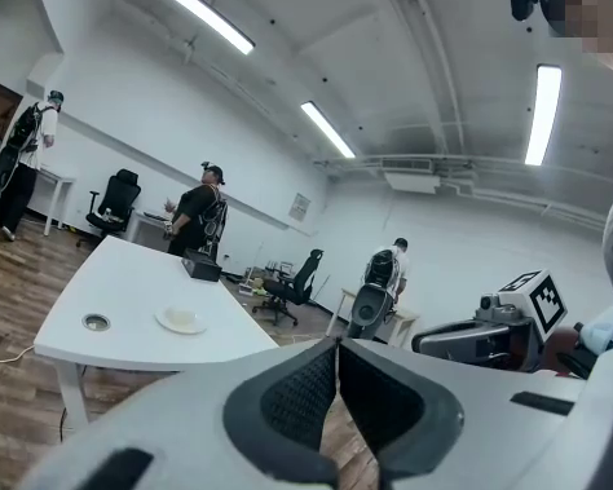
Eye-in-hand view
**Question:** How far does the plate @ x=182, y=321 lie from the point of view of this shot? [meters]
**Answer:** The camera is 0.494 meters from the plate @ x=182, y=321.

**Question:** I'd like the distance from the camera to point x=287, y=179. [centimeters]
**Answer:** 414.0 centimeters.

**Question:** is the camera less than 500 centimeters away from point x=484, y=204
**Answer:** yep

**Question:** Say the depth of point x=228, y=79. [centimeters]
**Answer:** It's 244.4 centimeters away.

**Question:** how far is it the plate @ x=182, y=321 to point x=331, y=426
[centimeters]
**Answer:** They're about 124.7 centimeters apart.

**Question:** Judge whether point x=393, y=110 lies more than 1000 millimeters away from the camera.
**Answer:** yep

